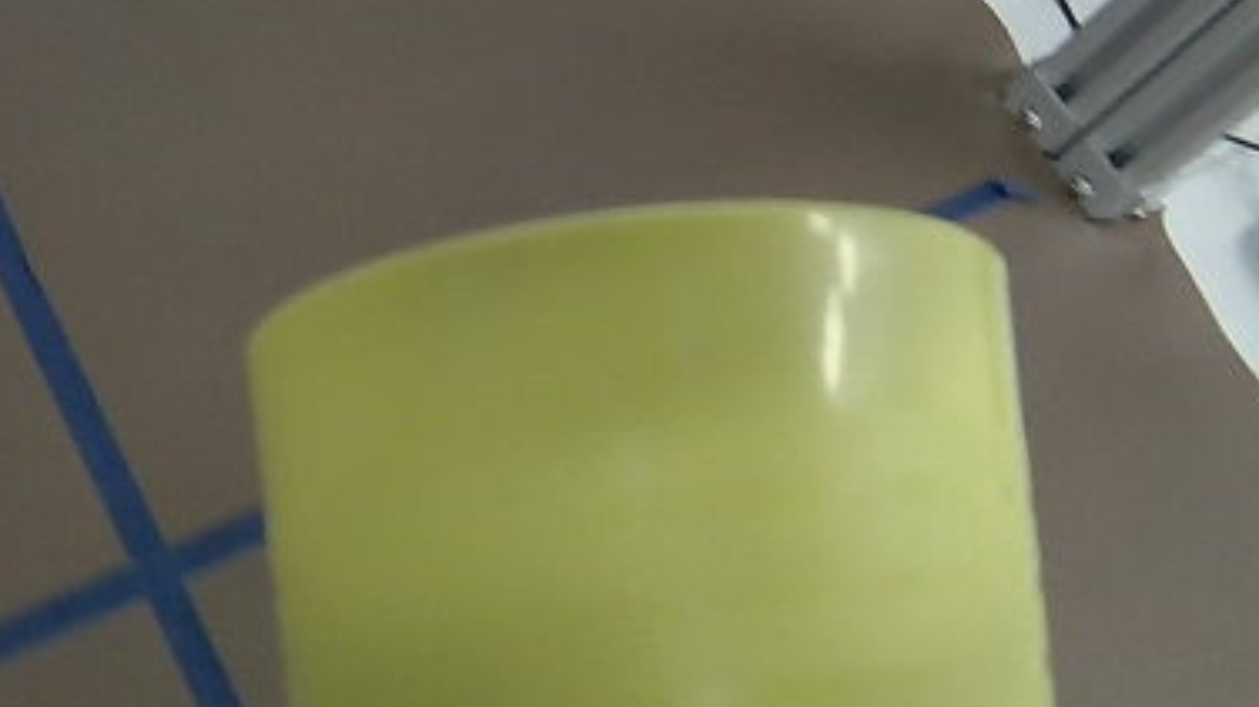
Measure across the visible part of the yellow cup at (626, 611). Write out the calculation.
True size ≈ 6.4 cm
Edges: (287, 647), (1036, 569)
Size in the image = √((1036 − 287)² + (647 − 569)²) = 753 px
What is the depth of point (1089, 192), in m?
0.590
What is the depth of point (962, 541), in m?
0.124
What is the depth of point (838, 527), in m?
0.117
